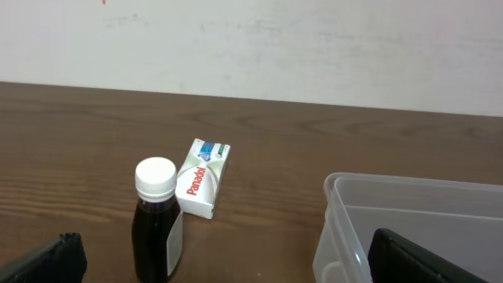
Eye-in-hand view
Wider than 4.8 centimetres? I mean the white cap. Return a boolean.
false
How far into the scene is the white cap, counting from the camera? [cm]
22 centimetres
What distance is the bottle from the camera at? [cm]
22 centimetres
